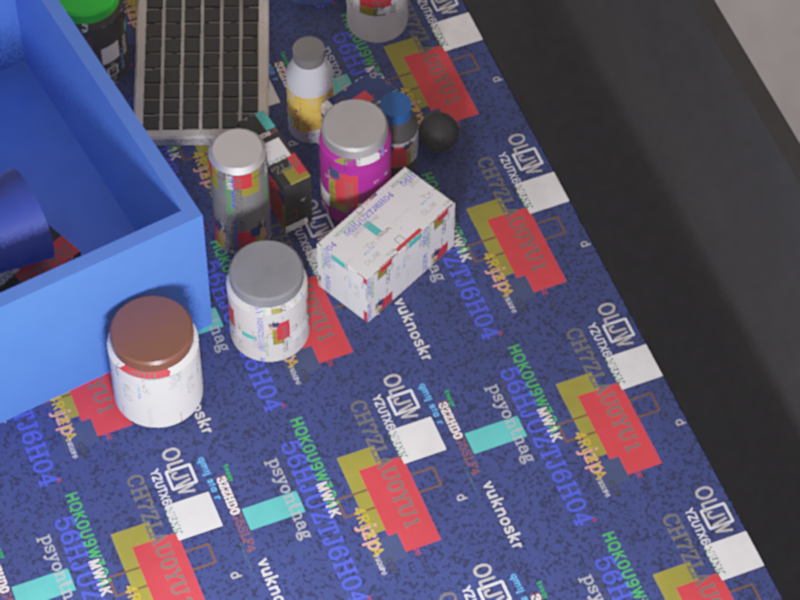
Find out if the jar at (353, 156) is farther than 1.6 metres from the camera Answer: Yes.
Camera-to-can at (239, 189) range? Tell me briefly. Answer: It's roughly 2.75 metres from the lens.
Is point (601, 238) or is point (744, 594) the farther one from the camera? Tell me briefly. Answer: Point (601, 238) is further away.
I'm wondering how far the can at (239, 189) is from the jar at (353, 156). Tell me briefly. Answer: Approximately 0.11 metres.
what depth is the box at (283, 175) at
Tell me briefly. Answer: I'd estimate 2.81 metres.
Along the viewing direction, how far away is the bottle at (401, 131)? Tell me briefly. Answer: 2.84 metres or so.
